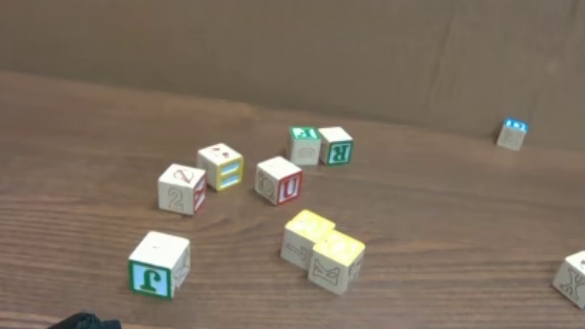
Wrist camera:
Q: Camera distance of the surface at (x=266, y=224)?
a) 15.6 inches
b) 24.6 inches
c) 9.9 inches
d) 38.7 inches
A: a
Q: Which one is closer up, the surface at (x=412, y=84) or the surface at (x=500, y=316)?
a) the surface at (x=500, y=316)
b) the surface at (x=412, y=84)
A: a
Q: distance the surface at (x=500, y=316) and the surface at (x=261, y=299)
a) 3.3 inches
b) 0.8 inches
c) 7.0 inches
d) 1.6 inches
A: c
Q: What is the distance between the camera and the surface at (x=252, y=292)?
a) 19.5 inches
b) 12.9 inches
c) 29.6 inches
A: b
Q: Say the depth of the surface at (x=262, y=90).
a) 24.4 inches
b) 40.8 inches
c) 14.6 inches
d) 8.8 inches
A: a
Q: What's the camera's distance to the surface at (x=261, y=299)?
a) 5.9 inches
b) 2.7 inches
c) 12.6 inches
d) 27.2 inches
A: c
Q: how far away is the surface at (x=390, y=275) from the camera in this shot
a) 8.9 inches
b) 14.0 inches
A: b
